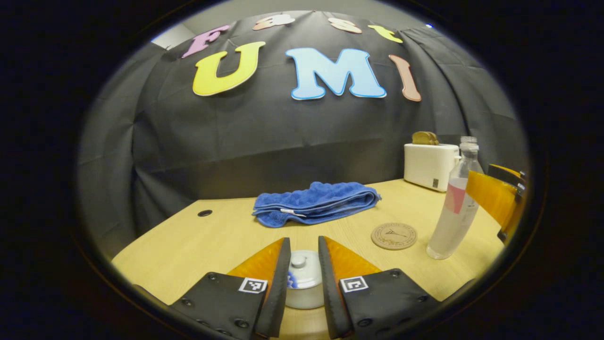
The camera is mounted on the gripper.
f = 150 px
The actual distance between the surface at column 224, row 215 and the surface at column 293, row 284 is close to 41.9 cm.
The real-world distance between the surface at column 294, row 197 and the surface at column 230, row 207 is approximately 25.5 cm.
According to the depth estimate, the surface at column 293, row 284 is 8.8 cm from the camera.
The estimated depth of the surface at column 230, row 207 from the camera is 49.6 cm.
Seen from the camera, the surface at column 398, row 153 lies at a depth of 51.3 cm.
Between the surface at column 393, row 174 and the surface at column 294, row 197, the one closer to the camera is the surface at column 294, row 197.
